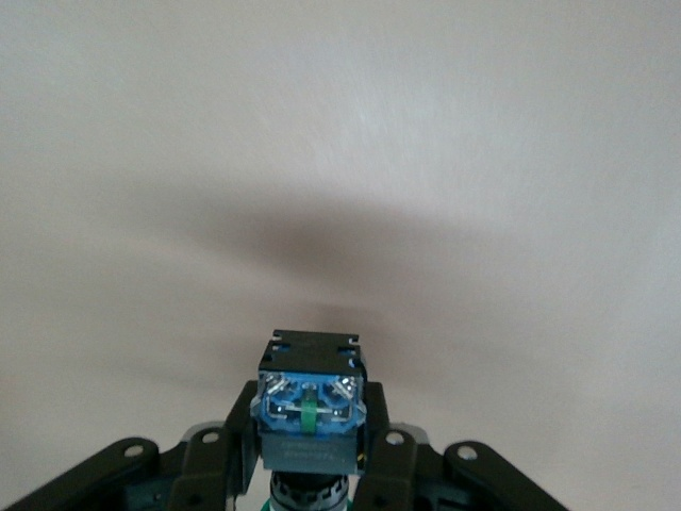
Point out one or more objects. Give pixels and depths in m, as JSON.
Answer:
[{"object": "button", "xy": [309, 402], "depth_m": 0.129}]

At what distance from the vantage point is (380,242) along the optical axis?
0.737 ft

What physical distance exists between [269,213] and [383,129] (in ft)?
0.246

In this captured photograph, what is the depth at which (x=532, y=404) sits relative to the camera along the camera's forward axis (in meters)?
0.239

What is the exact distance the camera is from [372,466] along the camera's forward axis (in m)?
0.102

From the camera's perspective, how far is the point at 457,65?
8.11 inches

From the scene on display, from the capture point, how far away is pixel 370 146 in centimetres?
21.5

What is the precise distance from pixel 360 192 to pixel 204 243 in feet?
0.297

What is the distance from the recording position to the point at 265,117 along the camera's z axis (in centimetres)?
21.5

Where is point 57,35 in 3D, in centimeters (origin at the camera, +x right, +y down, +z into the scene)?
(-14.8, -11.5, 21.1)

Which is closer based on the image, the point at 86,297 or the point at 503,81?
the point at 503,81

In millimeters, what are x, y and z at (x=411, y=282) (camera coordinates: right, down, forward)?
(38, 14, 228)

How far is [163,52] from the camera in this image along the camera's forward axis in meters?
0.211

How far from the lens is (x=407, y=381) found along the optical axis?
0.239 metres

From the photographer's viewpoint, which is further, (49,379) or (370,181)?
(49,379)

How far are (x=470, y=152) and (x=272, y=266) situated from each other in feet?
0.401

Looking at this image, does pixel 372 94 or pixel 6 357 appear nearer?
pixel 372 94

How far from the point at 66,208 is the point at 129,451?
17.4 cm
